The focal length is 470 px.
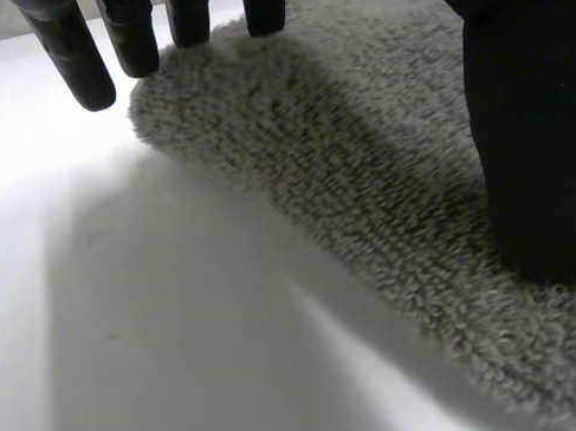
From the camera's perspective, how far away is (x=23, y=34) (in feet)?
1.83

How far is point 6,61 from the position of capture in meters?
0.49

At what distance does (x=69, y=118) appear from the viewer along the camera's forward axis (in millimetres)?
390

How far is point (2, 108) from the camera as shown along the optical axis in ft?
1.35

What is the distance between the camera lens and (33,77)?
45.7 cm

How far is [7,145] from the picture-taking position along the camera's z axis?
36.4cm

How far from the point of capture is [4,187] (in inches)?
12.84

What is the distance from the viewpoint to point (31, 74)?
463 millimetres

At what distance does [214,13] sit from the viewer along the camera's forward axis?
56.2 centimetres
